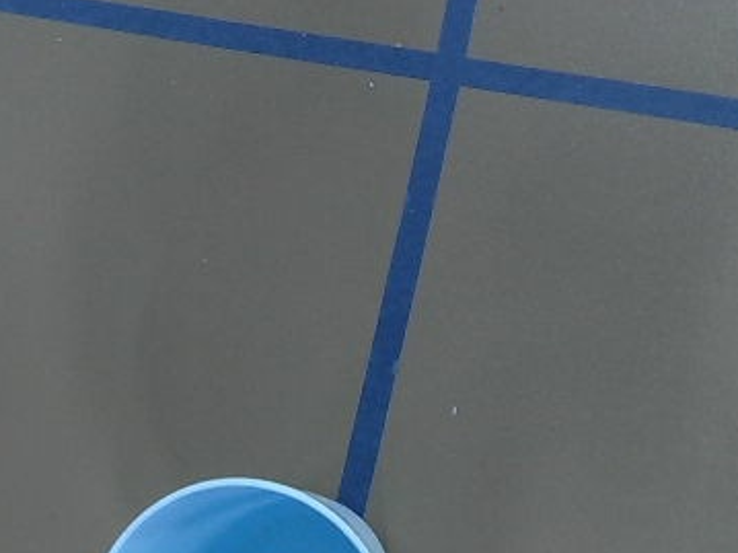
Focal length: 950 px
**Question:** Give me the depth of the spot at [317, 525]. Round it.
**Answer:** about 30 cm

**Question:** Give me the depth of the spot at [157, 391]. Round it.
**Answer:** about 32 cm

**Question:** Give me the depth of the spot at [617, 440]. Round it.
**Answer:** about 30 cm

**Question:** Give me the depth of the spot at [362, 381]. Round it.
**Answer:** about 31 cm

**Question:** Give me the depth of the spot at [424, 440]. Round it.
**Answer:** about 31 cm

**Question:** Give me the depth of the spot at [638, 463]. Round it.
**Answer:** about 30 cm

